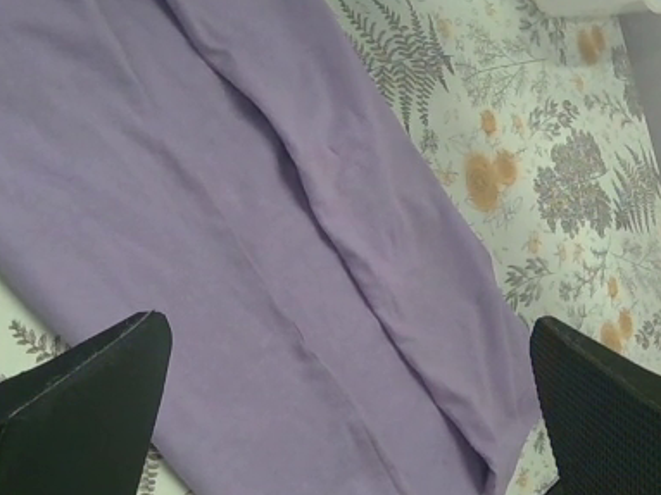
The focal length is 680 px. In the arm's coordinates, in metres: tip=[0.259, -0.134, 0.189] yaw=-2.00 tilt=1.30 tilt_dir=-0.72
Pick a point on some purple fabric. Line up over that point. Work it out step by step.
Purple fabric: pixel (71, 14)
Spot straight below the gripper: (43, 381)
Gap right in the image ≈ -0.013 m (measured parallel to the ground, though from here the point appears right of the landing spot)
Gap up in the image ≈ 0.157 m
Image right, in the arm's axes = (cos(yaw), sin(yaw)) = (cos(-2.00), sin(-2.00)) = (-0.416, -0.909)
Image up, in the arm's axes = (-sin(yaw), cos(yaw)) = (0.909, -0.416)
Move = gap right × image right + gap up × image up = -0.013 × (-0.416, -0.909) + 0.157 × (0.909, -0.416) = (0.148, -0.053) m
New position = tip + move = (0.259, -0.134) + (0.148, -0.053) = (0.407, -0.187) m
Length of the move = √(0.148² + (-0.053)²) = 0.157 m
Lined up already (within 0.02 m)? 0.157 ≥ 0.02, so no
